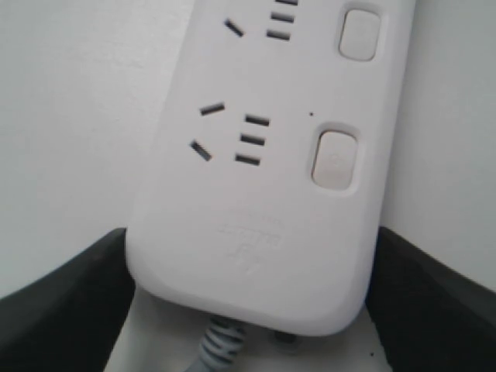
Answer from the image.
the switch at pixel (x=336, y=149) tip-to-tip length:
1.8 centimetres
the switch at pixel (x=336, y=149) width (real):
1.1 centimetres
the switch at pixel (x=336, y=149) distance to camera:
11.4 centimetres
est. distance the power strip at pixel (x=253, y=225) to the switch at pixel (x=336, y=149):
3.4 centimetres
